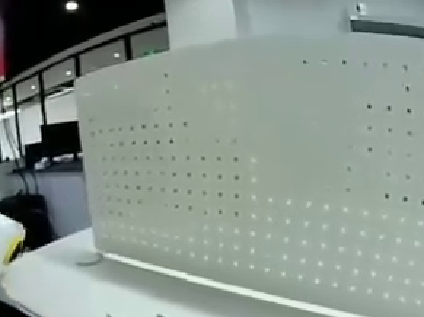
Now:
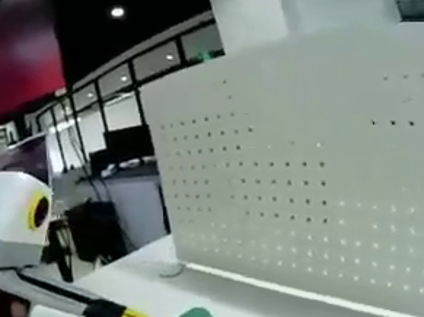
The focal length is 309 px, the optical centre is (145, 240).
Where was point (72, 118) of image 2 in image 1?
[12, 109]
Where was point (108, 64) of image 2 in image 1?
[55, 57]
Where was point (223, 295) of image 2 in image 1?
[137, 283]
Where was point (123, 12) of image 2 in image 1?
[77, 6]
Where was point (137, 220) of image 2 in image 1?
[63, 213]
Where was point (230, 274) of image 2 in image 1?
[146, 264]
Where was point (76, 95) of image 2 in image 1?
[19, 86]
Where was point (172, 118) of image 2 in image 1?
[99, 111]
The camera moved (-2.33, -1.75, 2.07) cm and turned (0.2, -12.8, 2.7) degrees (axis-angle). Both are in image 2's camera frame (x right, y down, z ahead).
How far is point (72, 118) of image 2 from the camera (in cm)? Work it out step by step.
In image 1: (12, 109)
Lens distortion: too large to triangulate
Estimated depth ≈ 568.6 cm
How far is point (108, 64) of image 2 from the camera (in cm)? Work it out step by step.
In image 1: (55, 57)
Lens distortion: too large to triangulate
Estimated depth ≈ 462.5 cm
